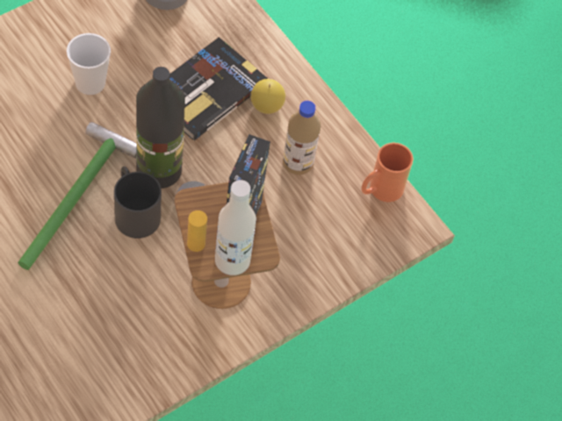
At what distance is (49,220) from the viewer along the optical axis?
104.10 inches

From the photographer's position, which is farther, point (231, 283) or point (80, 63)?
point (80, 63)

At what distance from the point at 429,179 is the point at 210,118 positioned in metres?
1.030

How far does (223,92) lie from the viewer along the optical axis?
9.285ft

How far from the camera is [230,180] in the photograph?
2.294 metres

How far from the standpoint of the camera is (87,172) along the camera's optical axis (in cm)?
270.2

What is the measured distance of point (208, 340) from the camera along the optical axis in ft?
8.439

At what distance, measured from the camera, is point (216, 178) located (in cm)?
274.9

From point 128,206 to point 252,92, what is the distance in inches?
13.37

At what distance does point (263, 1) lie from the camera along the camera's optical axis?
3932 millimetres

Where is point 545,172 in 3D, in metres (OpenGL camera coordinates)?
(0.688, 0.099, -3.720)

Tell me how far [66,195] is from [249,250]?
1.562 ft

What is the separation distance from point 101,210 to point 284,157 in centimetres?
36.4

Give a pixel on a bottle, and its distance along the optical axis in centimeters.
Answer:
(235, 231), 229.5 centimeters

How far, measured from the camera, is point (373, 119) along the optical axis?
3760 millimetres

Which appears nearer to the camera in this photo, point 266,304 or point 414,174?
point 266,304

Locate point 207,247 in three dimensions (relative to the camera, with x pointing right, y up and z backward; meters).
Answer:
(-0.125, -0.064, -2.439)

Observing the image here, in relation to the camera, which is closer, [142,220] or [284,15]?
[142,220]
